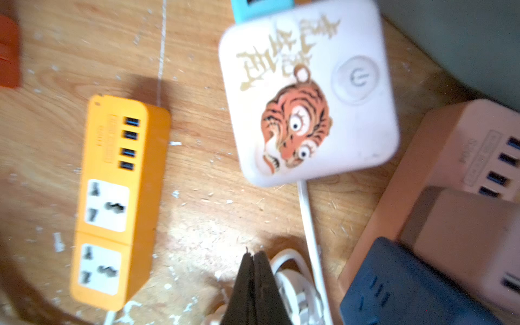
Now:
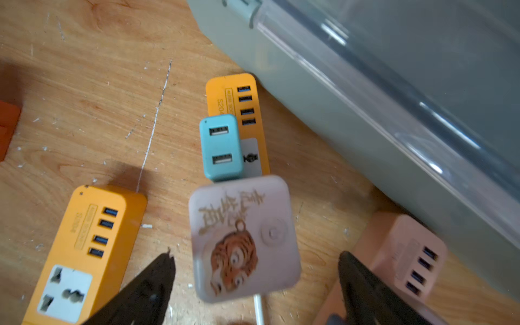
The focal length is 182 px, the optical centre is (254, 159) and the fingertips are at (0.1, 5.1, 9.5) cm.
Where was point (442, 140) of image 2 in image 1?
out of view
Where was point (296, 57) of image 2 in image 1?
out of view
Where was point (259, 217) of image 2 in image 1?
[332, 57]
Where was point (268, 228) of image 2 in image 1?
[348, 71]
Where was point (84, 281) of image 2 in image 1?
[122, 194]
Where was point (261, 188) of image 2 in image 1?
[333, 10]
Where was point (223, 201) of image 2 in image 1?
[273, 38]
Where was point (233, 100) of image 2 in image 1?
out of view
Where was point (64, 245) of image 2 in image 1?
[93, 159]
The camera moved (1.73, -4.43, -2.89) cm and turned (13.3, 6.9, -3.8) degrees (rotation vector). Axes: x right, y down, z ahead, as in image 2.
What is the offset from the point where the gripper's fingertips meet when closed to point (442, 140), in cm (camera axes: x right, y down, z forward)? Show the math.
Same point in image 1: out of view, so can't triangulate
Depth ≈ 8.9 cm
Right of the camera = (x − centre x) × depth ÷ focal length = (442 − 254) × 8.9 ÷ 182 = 9.2 cm
Down from the camera = (y − centre y) × depth ÷ focal length = (140 − 159) × 8.9 ÷ 182 = -0.9 cm
Offset = (right, down, depth) − fingertips = (9.2, -0.9, 8.9) − (0.1, 5.1, 9.5) = (9.1, -6.0, -0.6) cm
Would closing now pinch that exact spot? no
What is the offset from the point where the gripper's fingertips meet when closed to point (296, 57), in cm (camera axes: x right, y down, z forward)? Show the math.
Same point in image 1: out of view, so can't triangulate
Depth ≈ 10.2 cm
Right of the camera ≈ 2.3 cm
Down from the camera ≈ -5.3 cm
Offset = (right, down, depth) − fingertips = (2.3, -5.3, 10.2) − (0.1, 5.1, 9.5) = (2.2, -10.4, 0.7) cm
Would closing now pinch that exact spot? no
